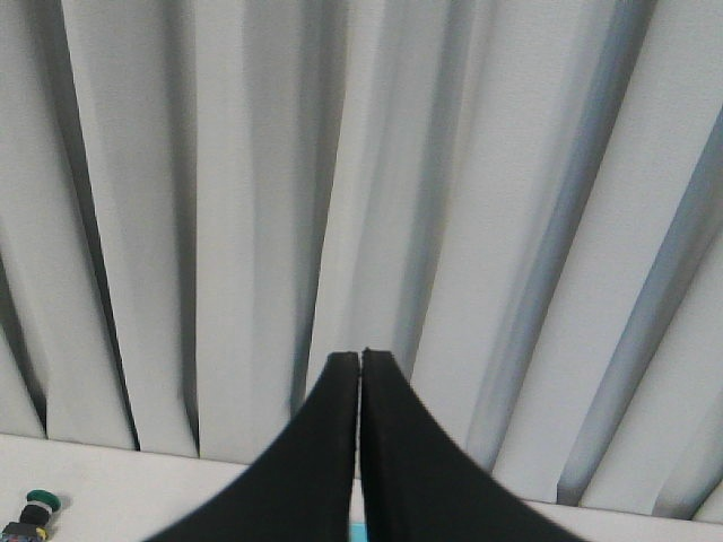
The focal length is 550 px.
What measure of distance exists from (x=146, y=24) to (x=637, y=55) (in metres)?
0.392

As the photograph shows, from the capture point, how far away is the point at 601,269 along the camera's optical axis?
509 millimetres

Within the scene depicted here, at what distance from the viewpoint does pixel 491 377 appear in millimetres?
608

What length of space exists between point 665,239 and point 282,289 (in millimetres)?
360

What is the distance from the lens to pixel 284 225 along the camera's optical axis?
20.58 inches

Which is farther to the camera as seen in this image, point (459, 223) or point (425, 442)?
point (459, 223)

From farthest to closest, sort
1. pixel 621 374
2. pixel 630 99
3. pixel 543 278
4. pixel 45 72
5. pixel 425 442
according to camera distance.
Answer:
pixel 621 374 → pixel 543 278 → pixel 45 72 → pixel 630 99 → pixel 425 442

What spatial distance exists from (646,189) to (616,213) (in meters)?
0.031

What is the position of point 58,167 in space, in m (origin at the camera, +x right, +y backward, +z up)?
(-0.274, -0.513, 0.083)

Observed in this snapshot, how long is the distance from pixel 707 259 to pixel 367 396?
51.2 cm

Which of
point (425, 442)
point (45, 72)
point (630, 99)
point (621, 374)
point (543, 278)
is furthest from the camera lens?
point (621, 374)

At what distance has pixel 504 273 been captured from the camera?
1.703 ft

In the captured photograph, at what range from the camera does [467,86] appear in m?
0.464

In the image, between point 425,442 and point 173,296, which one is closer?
point 425,442

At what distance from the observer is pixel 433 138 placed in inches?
19.30

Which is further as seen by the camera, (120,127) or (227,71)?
(120,127)

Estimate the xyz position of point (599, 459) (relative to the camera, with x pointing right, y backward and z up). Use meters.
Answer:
(0.286, -0.664, -0.238)

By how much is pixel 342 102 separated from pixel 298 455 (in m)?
0.439

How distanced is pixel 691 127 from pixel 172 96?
42.6 cm

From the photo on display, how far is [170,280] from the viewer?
0.571m

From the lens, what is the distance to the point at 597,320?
1.753 ft

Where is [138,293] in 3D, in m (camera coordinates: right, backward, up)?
(-0.220, -0.561, -0.035)

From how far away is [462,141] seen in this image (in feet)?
1.583
